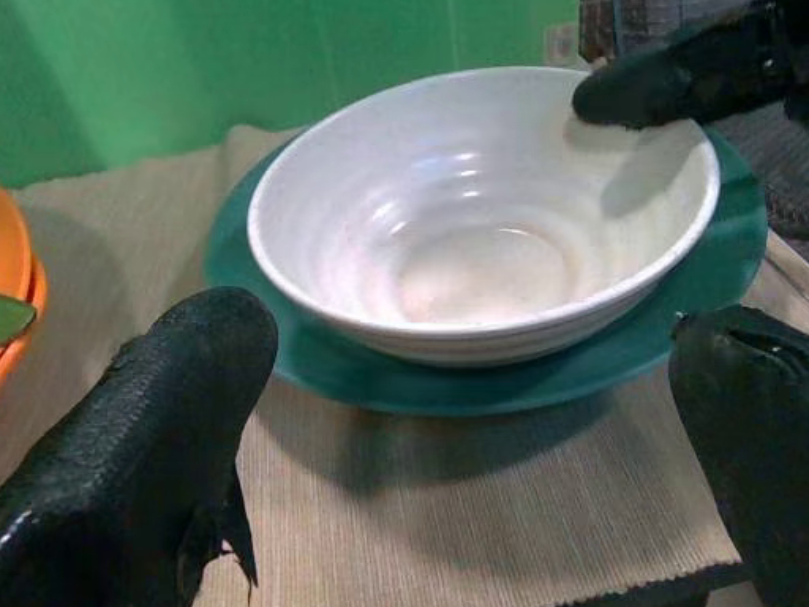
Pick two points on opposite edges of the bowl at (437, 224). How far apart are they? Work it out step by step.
Physical span ≈ 14.8 cm
Edge pixels: (252, 254), (718, 180)
Span in pixels = √((718 − 252)² + (254 − 180)²) = 472 px
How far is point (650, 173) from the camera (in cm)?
23.7
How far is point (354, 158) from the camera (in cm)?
27.7
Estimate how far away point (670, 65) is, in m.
0.213
